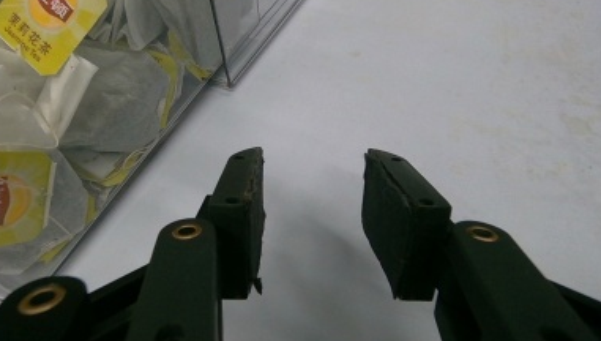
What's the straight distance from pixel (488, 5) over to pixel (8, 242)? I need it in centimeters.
25.4 centimetres
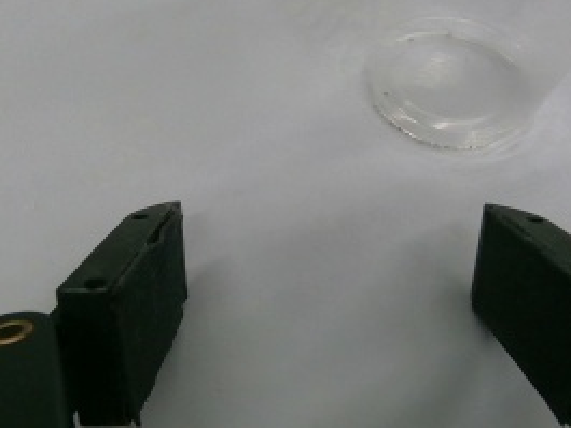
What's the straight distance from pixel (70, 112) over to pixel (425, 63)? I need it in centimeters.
10.3 centimetres
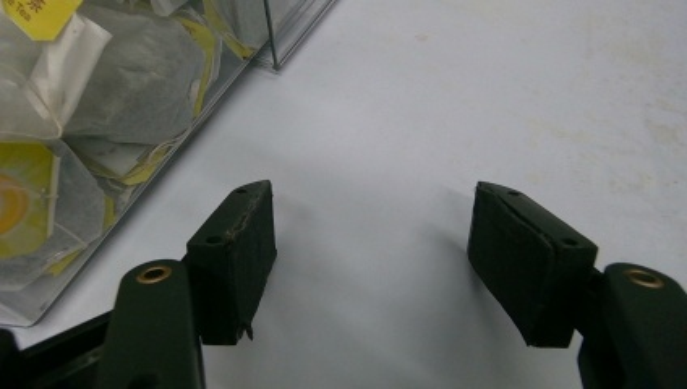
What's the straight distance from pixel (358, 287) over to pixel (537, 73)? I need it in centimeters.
12.1 centimetres
